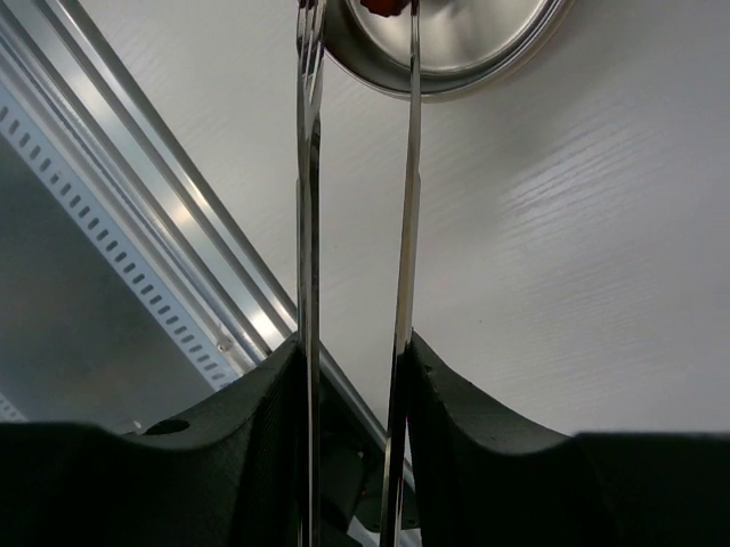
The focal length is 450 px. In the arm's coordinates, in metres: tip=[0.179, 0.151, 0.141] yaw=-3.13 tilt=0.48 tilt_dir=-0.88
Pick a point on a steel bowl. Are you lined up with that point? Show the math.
Steel bowl: at (475, 40)
Going straight down, the gripper lands at: (427, 207)
Gap right in the image ≈ 0.016 m
Gap up in the image ≈ 0.088 m
Image right, in the arm's axes = (cos(yaw), sin(yaw)) = (cos(-3.13), sin(-3.13)) = (-1.000, -0.012)
Image up, in the arm's axes = (-sin(yaw), cos(yaw)) = (0.012, -1.000)
Move = gap right × image right + gap up × image up = 0.016 × (-1.000, -0.012) + 0.088 × (0.012, -1.000) = (-0.015, -0.088) m
New position = tip + move = (0.179, 0.151) + (-0.015, -0.088) = (0.164, 0.063) m
Distance to move = √((-0.015)² + (-0.088)²) = 0.089 m
Lined up (within 0.02 m)? 0.089 ≥ 0.02, so no
